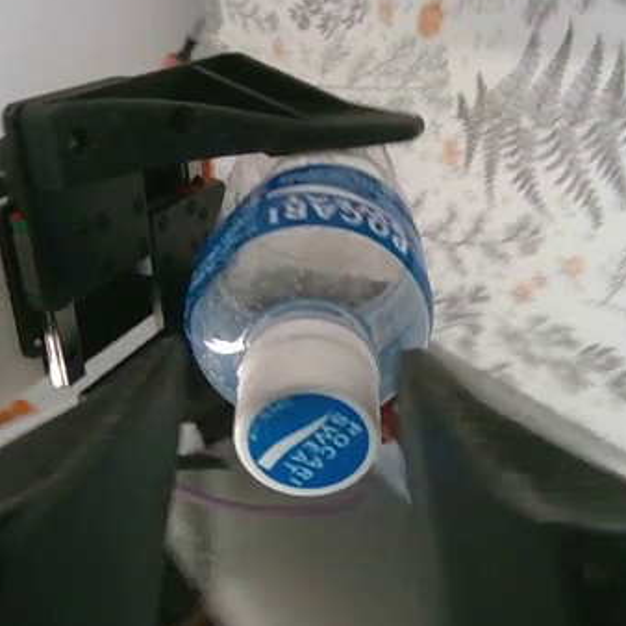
**In OpenGL-style texture coordinates with v = 0 at the bottom of the image, which has the smaller v, the white cap at 308,406 or the blue-labelled bottle at 308,295?**
the white cap

**With scissors working up from the picture's bottom, which of the blue-labelled bottle at 308,295 or the white cap at 308,406 do they reach first?**
the white cap

